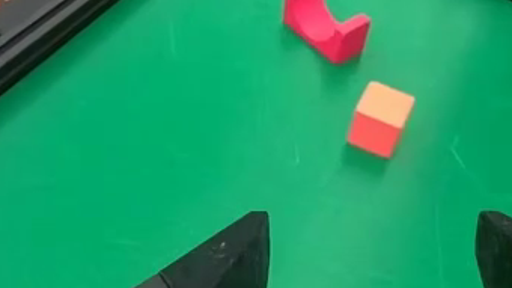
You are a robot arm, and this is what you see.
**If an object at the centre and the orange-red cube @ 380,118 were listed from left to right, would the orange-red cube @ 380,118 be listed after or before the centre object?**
after

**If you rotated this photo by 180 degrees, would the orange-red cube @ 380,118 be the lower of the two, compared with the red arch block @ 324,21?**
no

